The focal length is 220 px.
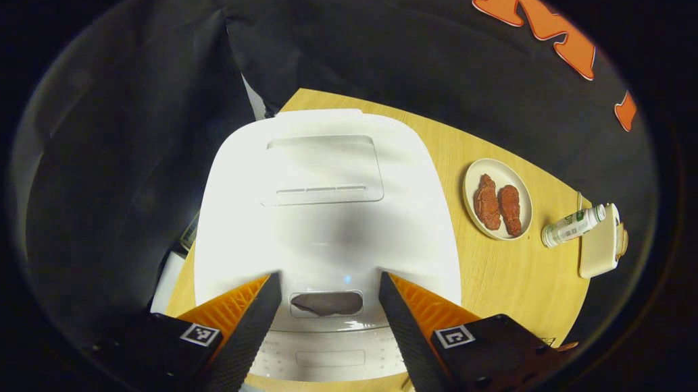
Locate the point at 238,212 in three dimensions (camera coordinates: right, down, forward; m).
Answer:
(-0.095, 0.017, 0.170)

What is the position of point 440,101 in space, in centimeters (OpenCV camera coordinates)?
(24.9, -28.3, 48.9)

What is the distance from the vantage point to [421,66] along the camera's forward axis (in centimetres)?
41.7

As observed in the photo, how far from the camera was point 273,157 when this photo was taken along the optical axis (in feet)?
0.655

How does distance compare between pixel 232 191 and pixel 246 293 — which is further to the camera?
pixel 232 191

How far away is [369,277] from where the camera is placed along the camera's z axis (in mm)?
155

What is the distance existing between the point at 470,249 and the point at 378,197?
0.922 ft

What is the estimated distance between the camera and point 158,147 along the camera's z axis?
1.411 feet

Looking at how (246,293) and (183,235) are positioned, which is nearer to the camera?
(246,293)

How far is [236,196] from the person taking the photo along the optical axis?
0.177m

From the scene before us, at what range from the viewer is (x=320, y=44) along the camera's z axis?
474 mm

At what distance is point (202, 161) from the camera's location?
2.133 feet

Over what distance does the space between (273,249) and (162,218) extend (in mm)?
692

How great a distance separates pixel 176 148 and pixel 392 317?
73.3 cm

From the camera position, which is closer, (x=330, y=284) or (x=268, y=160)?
(x=330, y=284)

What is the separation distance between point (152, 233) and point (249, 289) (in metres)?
0.721

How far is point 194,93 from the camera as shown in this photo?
466 millimetres
